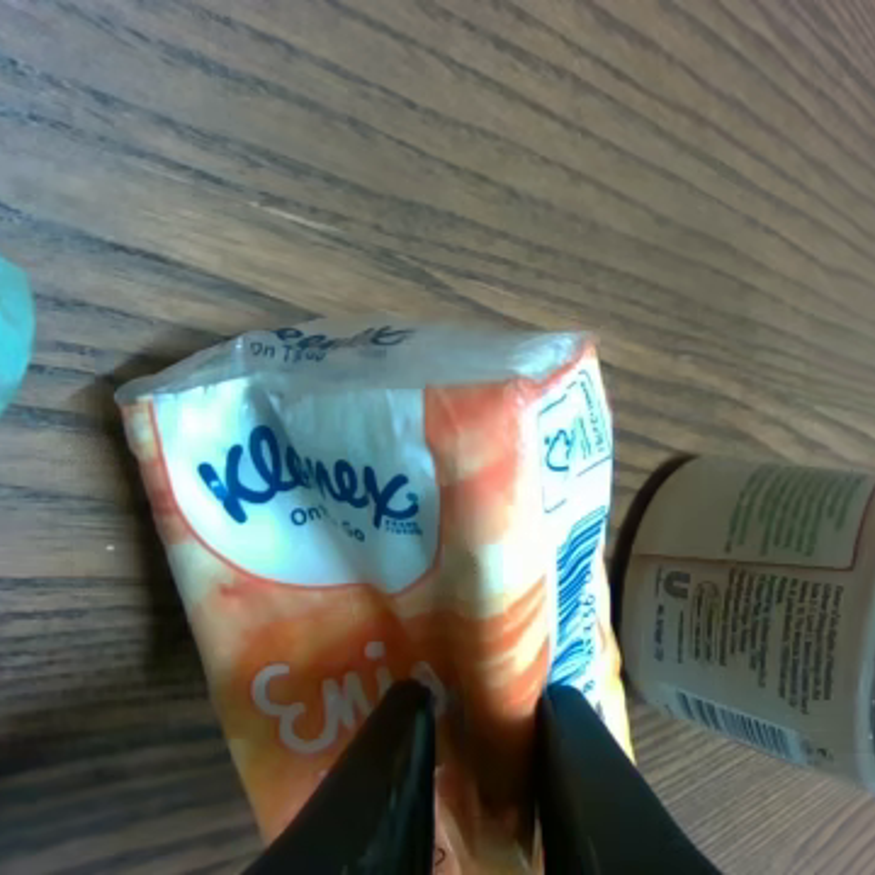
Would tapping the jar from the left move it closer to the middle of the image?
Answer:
no
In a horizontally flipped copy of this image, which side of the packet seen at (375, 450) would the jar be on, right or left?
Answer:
left
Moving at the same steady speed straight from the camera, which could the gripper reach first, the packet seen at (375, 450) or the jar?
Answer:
the packet
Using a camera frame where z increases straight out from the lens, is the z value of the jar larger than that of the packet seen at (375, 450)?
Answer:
yes
